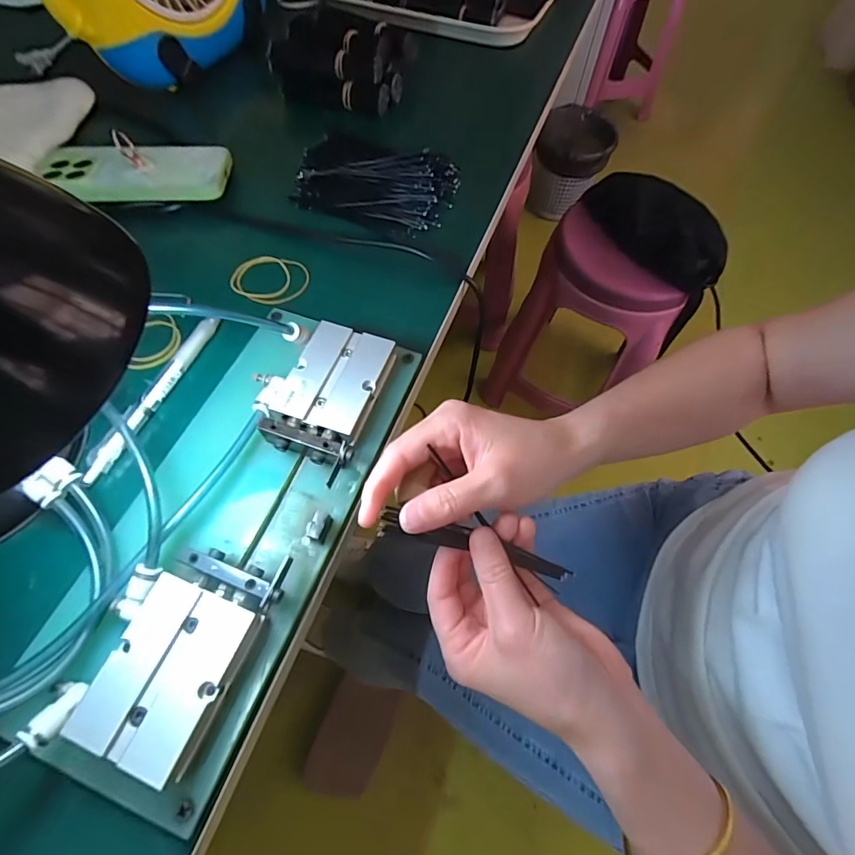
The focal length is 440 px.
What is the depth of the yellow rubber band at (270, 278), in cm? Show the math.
Opposite edges: (231, 274), (307, 289)
True size ~ 6.3 cm
Size in the image = sqrt((307 - 231)**2 + (289 - 274)**2) = 77 px
Depth = focal length * true size / size in the image = 440 * 6.3 / 77 = 36.0 cm
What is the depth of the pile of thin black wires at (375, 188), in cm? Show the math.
Opposite edges: (299, 168), (454, 201)
True size ~ 14.2 cm
Size in the image = sqrt((454 - 299)**2 + (201 - 168)**2) = 158 px
Depth = focal length * true size / size in the image = 440 * 14.2 / 158 = 39.5 cm
